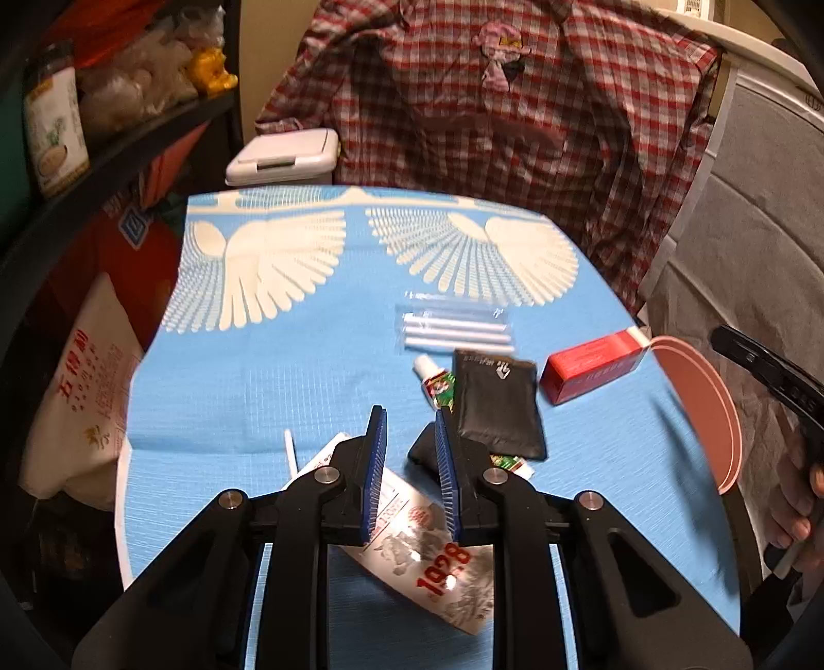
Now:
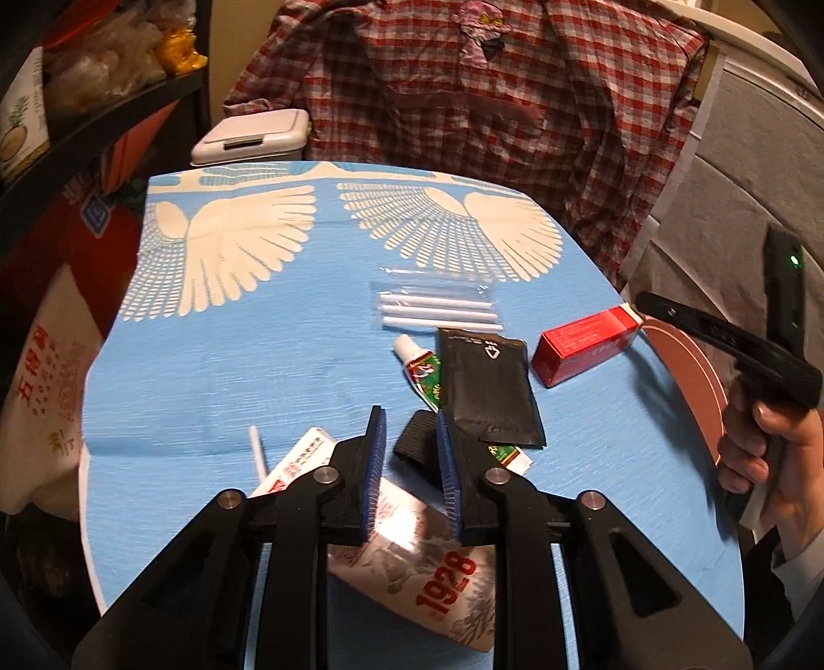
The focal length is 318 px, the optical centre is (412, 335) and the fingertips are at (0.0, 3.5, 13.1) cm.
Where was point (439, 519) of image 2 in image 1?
[441, 515]
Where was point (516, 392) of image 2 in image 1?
[523, 409]
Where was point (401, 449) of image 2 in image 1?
[416, 456]
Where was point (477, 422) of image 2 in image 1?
[484, 435]
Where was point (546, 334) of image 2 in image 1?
[552, 356]
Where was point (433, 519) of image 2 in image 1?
[437, 514]
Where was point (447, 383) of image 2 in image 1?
[460, 399]
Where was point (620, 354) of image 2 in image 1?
[626, 375]
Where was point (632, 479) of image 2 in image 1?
[629, 493]
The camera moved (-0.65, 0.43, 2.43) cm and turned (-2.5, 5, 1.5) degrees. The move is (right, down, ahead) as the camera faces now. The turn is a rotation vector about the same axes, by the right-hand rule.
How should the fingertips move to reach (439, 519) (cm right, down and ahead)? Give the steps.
Same point in image 1: (441, 515)
Lens distortion: significant, but it mostly cancels in the depth
Without the rotation = (441, 515) rotated by (2.5, -5, -1.5) degrees = (417, 496)
Parallax in y = 496 - 519 = -23 px
Pixels from centre = 496 - 335 = 161 px
Depth = (focal length * move down - pixels from centre * move ahead) / parallax = (318 * 0.43 - 161 * 2.43) / (-23) = (136.74 - 391.23) / (-23) = -254.49 / (-23) = 11.1 cm
Right of the camera ~ 1.0 cm
Down from the camera ~ 7.4 cm
From the fingertips = (right, down, depth) - fingertips = (1.0, 7.4, 11.1) - (0.0, 3.5, 13.1) = (1.0, 3.9, -2.0) cm
Between the fingers? no
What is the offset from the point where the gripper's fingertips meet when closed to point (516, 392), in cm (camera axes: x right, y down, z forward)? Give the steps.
Same point in image 1: (523, 409)
Lens distortion: small
Without the rotation = (523, 409) rotated by (2.5, -5, -1.5) degrees = (494, 390)
Parallax in x = 494 - 516 = -22 px
Pixels from centre = 494 - 412 = 82 px
Depth = (focal length * move right - pixels from centre * move ahead) / parallax = (318 * (-0.65) - 82 * 2.43) / (-22) = (-206.7 - 199.26) / (-22) = -405.96 / (-22) = 18.5 cm
Right of the camera ~ 6.4 cm
Down from the camera ~ 3.5 cm
From the fingertips = (right, down, depth) - fingertips = (6.4, 3.5, 18.5) - (0.0, 3.5, 13.1) = (6.4, 0.0, 5.4) cm
Between the fingers? no
